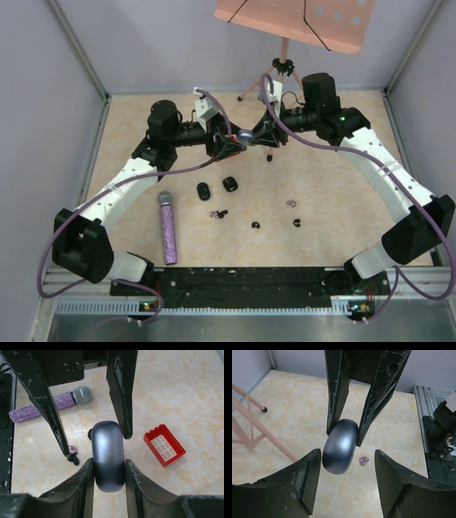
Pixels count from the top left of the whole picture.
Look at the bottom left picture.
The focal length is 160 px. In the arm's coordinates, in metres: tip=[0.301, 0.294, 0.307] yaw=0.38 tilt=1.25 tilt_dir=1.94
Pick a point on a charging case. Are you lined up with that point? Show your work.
Charging case: pixel (107, 443)
Spot straight below the gripper: (111, 463)
Offset right in the picture ~ -0.003 m
Offset up in the picture ~ 0.011 m
Picture right, in the arm's axes = (cos(yaw), sin(yaw)) = (cos(0.38), sin(0.38)) = (0.929, 0.371)
Picture up, in the arm's axes = (-sin(yaw), cos(yaw)) = (-0.371, 0.929)
Move = offset right * picture right + offset up * picture up = -0.003 * (0.929, 0.371) + 0.011 * (-0.371, 0.929) = (-0.007, 0.009) m
Target = tip + move = (0.301, 0.294) + (-0.007, 0.009) = (0.294, 0.303) m
Distance to move = sqrt((-0.007)**2 + 0.009**2) = 0.011 m
Lined up (within 0.02 m)? 0.011 < 0.02, so yes
